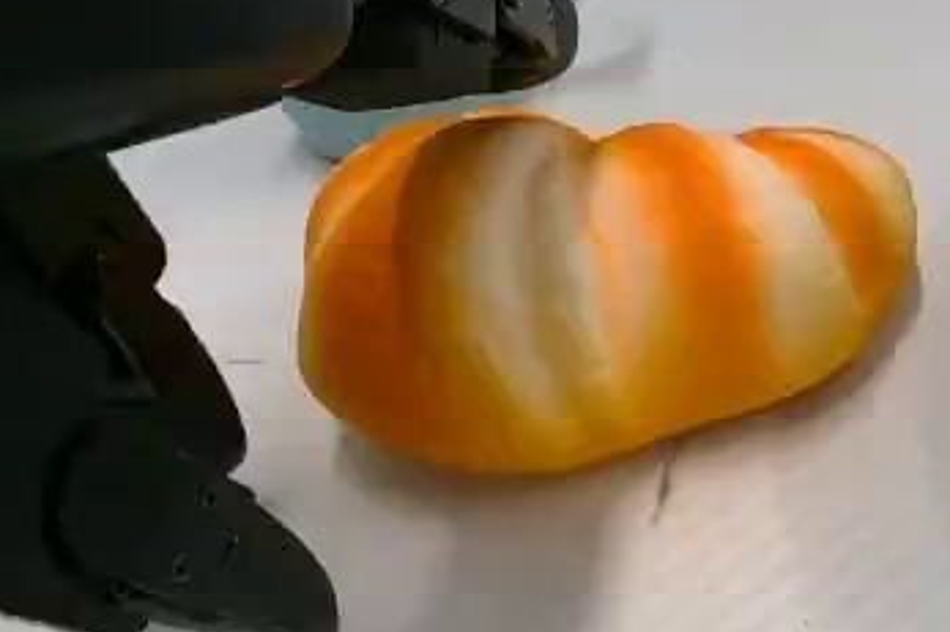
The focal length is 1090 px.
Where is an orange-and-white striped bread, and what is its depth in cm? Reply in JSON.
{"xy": [540, 296], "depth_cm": 15.7}
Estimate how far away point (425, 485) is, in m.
0.19
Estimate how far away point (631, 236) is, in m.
0.16
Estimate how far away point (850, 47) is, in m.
0.28
